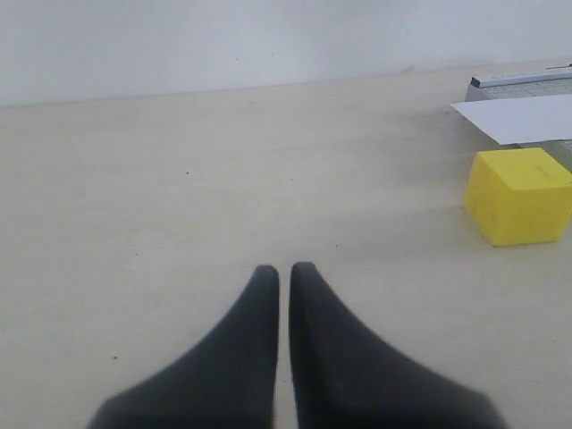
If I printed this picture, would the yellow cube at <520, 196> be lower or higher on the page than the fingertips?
The yellow cube at <520, 196> is higher in the picture.
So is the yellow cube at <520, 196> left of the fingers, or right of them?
Going by the photo, right.
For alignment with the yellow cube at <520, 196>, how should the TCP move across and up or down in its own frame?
It's 0.182 m to the right and 0.050 m down in the gripper's frame.
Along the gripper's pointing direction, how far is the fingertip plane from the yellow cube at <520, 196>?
Around 0.222 m to go.
